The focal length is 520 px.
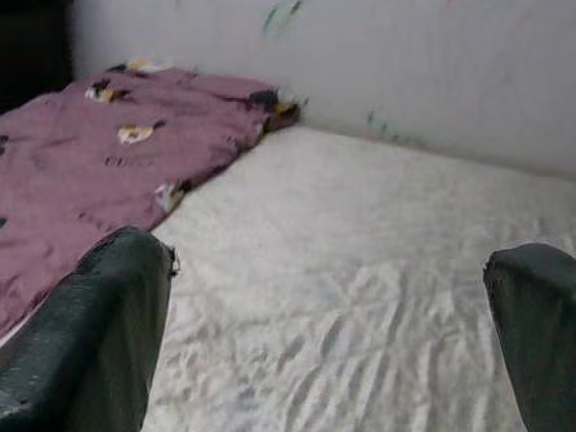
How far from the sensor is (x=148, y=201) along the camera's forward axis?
3.103 feet

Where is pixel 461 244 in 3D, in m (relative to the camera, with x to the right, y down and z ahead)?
(0.315, 0.052, 0.940)

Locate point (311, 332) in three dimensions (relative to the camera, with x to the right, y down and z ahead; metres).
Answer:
(0.032, 0.158, 0.707)

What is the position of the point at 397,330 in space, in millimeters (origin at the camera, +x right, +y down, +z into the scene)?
(153, 160, 720)

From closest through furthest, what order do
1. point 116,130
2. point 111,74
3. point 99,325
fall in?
point 99,325 < point 116,130 < point 111,74

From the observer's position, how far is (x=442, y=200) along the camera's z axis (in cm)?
109.4

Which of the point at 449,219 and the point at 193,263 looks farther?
the point at 449,219

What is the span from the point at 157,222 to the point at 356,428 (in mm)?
520

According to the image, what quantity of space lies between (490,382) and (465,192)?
0.567 m

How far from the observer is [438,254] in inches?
35.59

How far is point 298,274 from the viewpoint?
2.700 feet

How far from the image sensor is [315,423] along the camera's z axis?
1.879 feet

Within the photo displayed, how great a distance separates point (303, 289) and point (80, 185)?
491 millimetres

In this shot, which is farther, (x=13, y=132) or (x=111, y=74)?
(x=111, y=74)

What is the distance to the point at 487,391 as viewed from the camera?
2.085 feet

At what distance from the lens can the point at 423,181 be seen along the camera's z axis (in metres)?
1.174

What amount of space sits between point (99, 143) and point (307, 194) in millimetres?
477

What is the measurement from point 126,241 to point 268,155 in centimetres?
115.4

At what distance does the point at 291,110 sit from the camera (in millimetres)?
1415

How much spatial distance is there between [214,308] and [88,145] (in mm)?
604

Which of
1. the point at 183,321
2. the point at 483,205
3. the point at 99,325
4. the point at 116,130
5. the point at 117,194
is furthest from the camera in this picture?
the point at 116,130

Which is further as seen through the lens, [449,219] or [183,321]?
[449,219]

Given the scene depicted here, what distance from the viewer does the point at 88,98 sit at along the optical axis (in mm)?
1394
